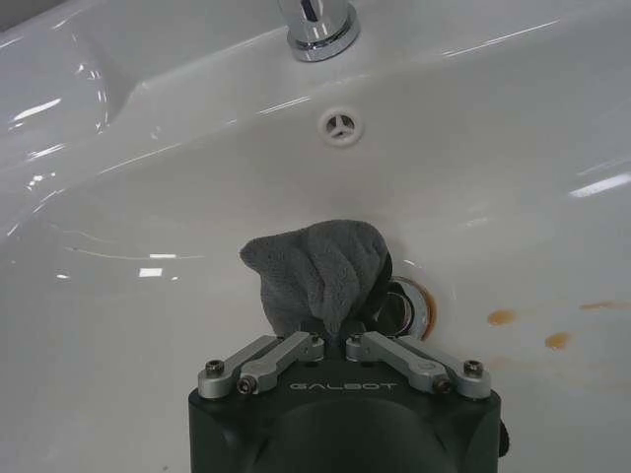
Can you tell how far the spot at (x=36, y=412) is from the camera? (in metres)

about 0.288 metres

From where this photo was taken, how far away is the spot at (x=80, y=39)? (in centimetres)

about 30.1 centimetres

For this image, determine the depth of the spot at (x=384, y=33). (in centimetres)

about 24.6 centimetres

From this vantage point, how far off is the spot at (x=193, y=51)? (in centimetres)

about 30.4 centimetres

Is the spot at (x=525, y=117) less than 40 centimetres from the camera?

yes

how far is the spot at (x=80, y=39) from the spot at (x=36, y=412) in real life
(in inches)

about 11.4 inches

